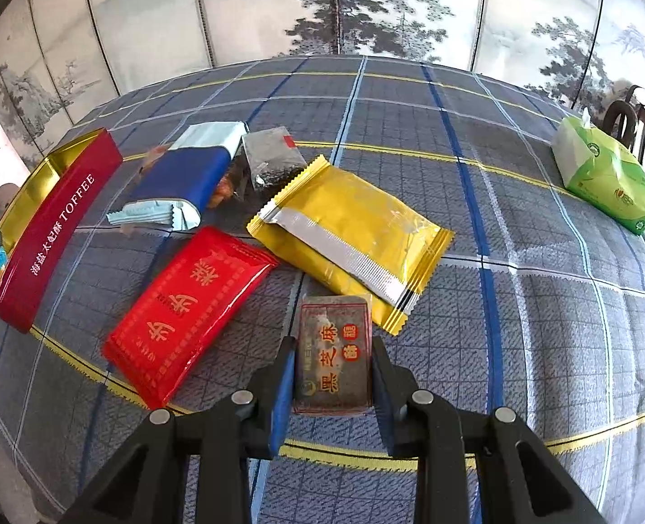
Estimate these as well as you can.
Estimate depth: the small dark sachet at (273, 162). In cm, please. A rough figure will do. About 17 centimeters
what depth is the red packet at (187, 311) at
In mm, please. About 127 millimeters
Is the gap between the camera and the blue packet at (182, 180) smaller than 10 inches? Yes
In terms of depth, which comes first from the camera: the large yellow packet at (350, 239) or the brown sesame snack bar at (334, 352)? The brown sesame snack bar
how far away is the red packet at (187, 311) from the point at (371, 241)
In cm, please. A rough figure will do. About 10 centimeters
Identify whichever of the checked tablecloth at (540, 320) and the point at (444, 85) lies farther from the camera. The point at (444, 85)
